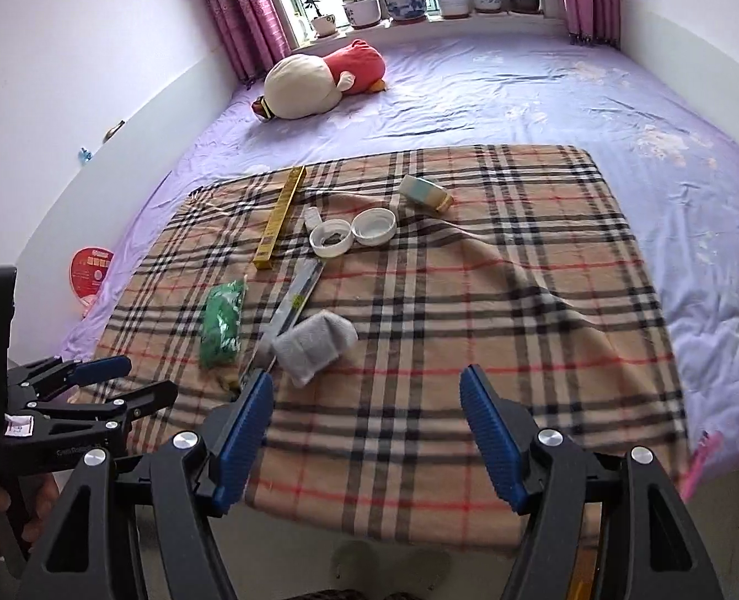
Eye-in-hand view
<question>how far away is the grey wad at [316, 345] from the camera in this shot
[cm]</question>
<answer>22.8 cm</answer>
<question>Distance between the grey wad at [316, 345] and the plush toy at [324, 80] please
[cm]</question>
<answer>118.2 cm</answer>
<question>Is the spot at pixel [482, 411] at a shallower depth than the plush toy at [324, 80]? Write 1 for yes and 0 for no.</question>
<answer>1</answer>
<question>With the spot at pixel [290, 481] as zero, what's the depth of the spot at pixel [290, 244] (cm)?</question>
<answer>13.7 cm</answer>
<question>Report the depth value at the spot at pixel [360, 142]. [cm]</question>
<answer>93.1 cm</answer>
